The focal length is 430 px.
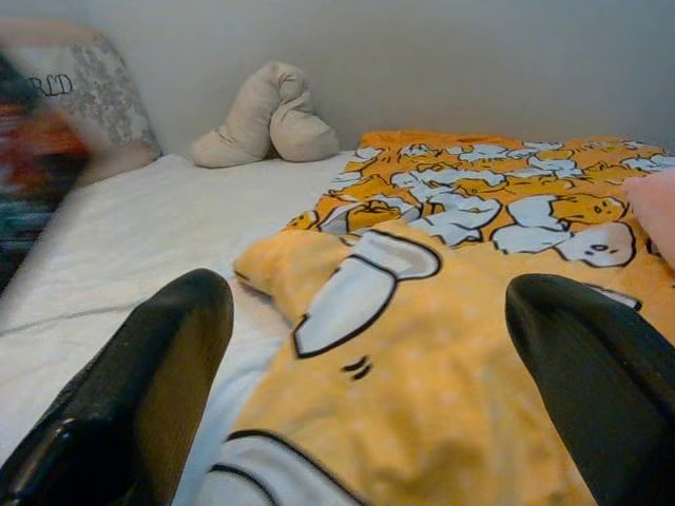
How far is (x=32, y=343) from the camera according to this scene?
484mm

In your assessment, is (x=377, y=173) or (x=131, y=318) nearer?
(x=131, y=318)

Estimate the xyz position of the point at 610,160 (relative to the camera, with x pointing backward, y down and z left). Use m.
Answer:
(-0.994, -0.209, -0.634)

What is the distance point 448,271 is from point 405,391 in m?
0.115

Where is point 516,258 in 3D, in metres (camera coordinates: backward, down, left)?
(-0.535, 0.011, -0.223)

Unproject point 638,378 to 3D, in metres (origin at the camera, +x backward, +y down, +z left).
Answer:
(-0.063, 0.019, -0.044)

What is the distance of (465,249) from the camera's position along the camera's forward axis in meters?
0.573

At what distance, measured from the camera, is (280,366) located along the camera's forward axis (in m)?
0.359

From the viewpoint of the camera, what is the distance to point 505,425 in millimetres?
264

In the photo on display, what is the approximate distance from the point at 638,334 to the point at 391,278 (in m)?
0.319

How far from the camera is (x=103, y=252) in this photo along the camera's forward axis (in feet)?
2.377

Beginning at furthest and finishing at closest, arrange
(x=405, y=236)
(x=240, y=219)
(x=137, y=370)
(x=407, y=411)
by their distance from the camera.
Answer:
(x=240, y=219) → (x=405, y=236) → (x=407, y=411) → (x=137, y=370)

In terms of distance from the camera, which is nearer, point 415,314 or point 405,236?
point 415,314

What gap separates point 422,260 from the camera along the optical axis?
39.3 cm

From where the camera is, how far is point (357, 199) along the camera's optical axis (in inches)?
33.57

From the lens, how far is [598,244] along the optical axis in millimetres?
551

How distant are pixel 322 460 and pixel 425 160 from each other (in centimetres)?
93.4

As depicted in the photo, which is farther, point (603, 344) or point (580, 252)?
point (580, 252)

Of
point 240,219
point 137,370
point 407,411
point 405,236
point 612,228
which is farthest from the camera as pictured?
point 240,219

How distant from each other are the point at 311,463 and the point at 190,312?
0.263 m

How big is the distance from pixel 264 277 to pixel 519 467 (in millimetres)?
307

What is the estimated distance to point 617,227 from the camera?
588 mm

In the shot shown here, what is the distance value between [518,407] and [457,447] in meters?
0.046
